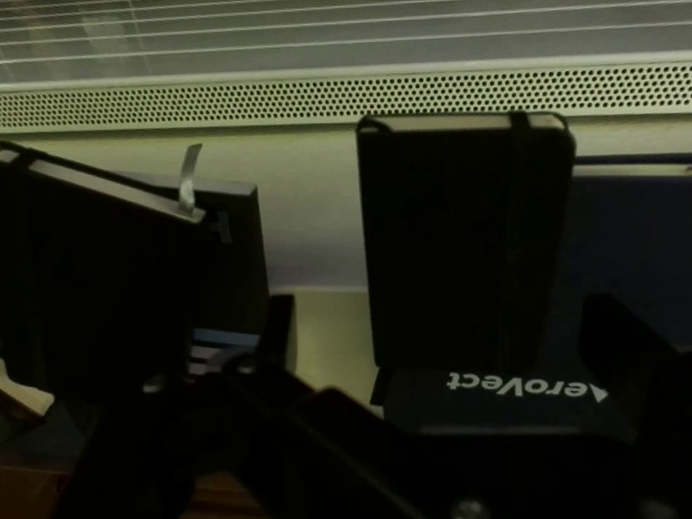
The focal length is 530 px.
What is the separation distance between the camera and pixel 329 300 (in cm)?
25.8

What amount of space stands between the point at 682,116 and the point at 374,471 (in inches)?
15.33

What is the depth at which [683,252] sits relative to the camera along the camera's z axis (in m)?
0.193

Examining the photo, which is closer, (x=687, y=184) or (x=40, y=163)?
(x=687, y=184)

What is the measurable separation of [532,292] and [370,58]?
9.78 inches

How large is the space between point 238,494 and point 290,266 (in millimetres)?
172

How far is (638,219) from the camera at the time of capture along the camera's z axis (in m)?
0.188

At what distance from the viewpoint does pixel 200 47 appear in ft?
1.477

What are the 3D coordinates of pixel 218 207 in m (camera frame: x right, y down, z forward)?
(-0.053, -0.022, 0.219)

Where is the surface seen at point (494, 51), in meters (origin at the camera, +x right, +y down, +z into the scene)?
(0.104, -0.146, 0.371)

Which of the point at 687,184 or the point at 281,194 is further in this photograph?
the point at 281,194

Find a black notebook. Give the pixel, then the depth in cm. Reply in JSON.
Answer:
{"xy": [455, 238], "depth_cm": 18.5}

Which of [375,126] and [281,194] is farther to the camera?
[281,194]

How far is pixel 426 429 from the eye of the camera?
277 millimetres

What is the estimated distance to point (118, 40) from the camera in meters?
0.506

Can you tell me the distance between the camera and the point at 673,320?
21.1cm

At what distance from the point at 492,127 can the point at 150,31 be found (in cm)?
47.2

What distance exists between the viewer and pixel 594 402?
9.72 inches

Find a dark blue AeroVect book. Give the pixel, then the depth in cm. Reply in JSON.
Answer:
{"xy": [664, 231], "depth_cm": 18.9}
